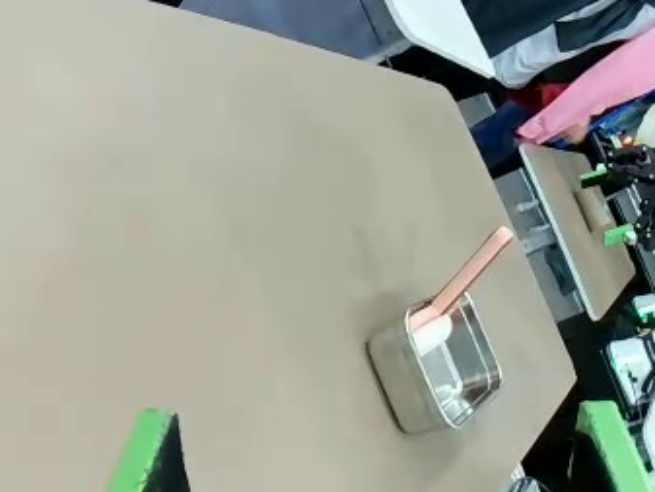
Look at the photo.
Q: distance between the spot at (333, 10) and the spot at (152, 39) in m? approx. 2.8 metres
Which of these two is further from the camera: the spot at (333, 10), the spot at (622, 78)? the spot at (333, 10)
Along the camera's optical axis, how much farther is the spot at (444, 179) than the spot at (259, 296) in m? approx. 0.5 metres
